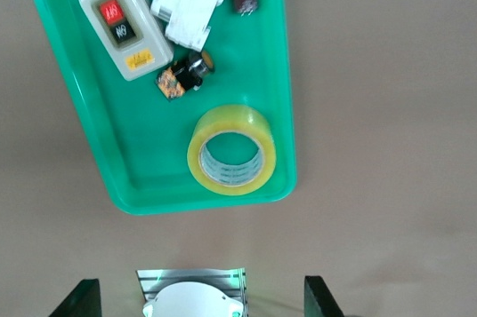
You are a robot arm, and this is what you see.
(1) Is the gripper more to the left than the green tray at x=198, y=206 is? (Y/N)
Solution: N
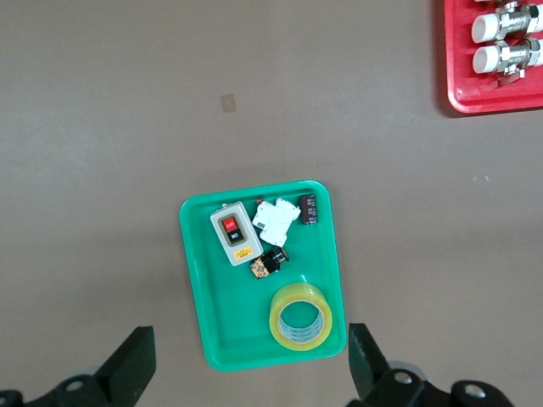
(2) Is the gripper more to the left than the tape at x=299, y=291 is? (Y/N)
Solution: Y
